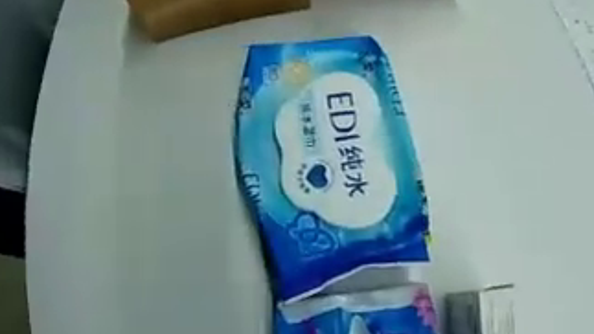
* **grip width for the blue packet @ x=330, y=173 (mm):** 116
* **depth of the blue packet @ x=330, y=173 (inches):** 10
